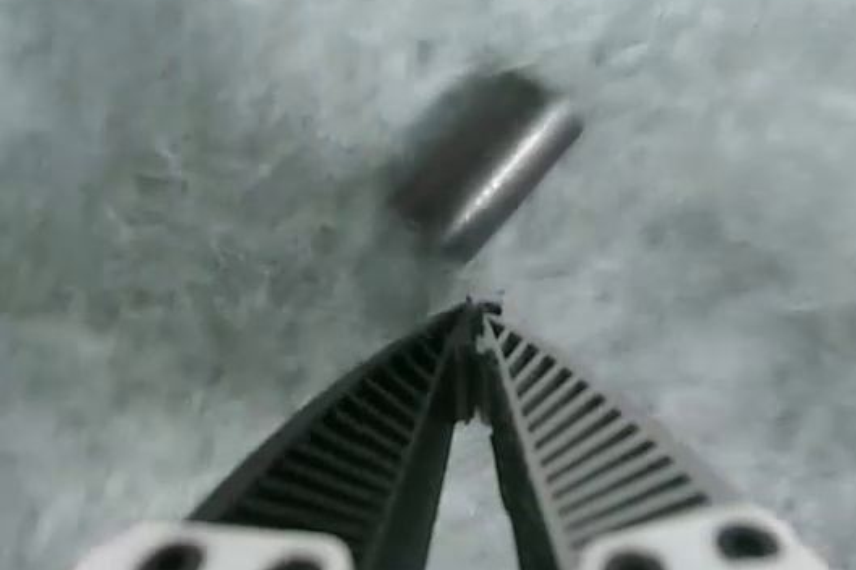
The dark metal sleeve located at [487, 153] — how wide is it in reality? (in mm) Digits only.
35
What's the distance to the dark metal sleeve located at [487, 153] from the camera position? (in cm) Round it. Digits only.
13
